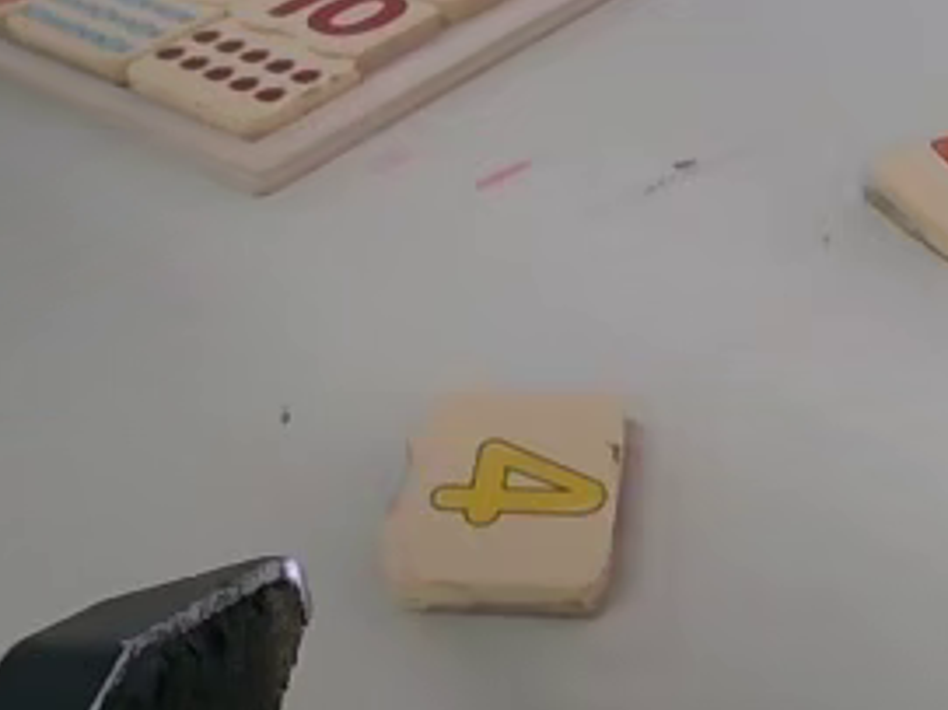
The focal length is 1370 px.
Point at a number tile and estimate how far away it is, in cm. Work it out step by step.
Pixel: (508, 512)
Edges: (402, 498), (618, 507)
Size in the image = √((618 - 402)² + (507 - 498)²) = 216 px
Actual size ≈ 2.6 cm
Distance = focal length × actual size / size in the image = 1370 × 2.6 / 216 = 16.5 cm
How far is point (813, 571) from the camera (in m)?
0.16
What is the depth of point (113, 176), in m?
0.23
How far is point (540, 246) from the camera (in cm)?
21.3
